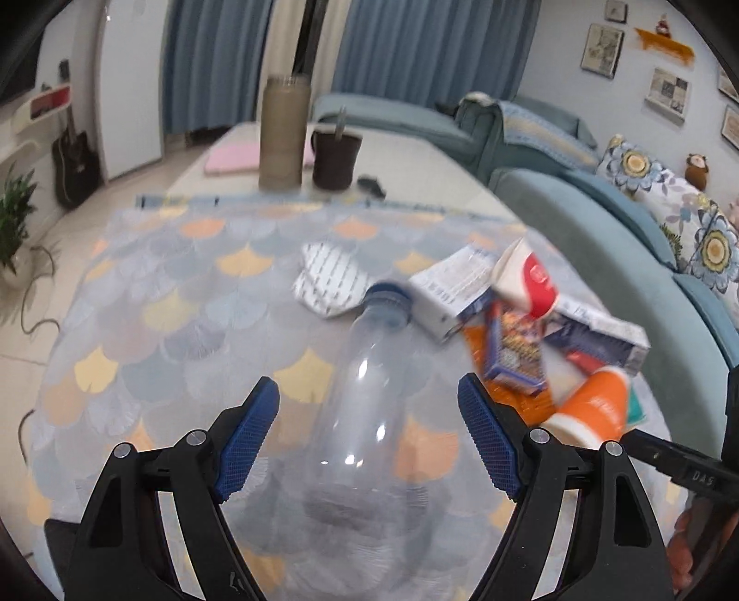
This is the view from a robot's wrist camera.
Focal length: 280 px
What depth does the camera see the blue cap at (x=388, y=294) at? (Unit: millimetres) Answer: approx. 216 millimetres
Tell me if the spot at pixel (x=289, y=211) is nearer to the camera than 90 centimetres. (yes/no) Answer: yes
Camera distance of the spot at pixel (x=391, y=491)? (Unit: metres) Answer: approx. 0.153 metres
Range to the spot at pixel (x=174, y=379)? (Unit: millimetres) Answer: approx. 171 millimetres
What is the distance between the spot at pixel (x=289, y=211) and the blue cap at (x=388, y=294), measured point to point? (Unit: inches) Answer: approx. 8.7 inches
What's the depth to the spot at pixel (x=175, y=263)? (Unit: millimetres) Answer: approx. 252 millimetres
